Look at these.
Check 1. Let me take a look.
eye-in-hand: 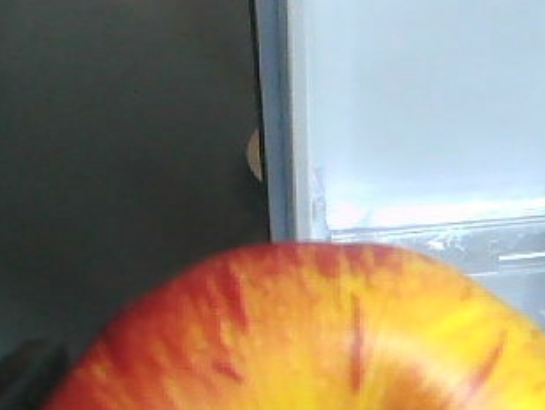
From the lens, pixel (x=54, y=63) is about 219.5 cm away.
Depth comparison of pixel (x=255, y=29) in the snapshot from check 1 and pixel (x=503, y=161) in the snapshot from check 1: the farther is pixel (x=503, y=161) in the snapshot from check 1.
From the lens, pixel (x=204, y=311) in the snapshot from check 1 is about 9.8 cm away.
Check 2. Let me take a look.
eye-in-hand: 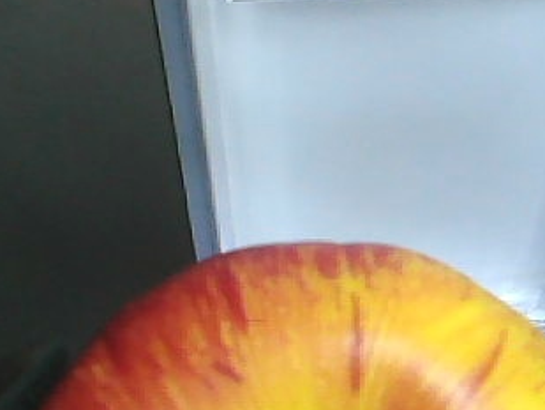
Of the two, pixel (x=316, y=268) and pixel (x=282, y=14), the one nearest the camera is pixel (x=316, y=268).
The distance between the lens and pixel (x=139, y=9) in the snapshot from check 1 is 234.0 cm.
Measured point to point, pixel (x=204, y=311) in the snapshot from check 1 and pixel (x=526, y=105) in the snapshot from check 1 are 68.3 cm apart.
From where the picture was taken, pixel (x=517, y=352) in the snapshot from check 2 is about 9.5 cm away.
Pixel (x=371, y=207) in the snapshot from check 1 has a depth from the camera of 78.0 cm.
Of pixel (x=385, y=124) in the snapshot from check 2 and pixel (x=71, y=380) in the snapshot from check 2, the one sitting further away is pixel (x=385, y=124) in the snapshot from check 2.
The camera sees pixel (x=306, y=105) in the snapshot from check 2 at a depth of 56.8 cm.
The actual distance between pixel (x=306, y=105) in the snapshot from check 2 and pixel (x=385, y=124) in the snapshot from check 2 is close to 6.0 cm.
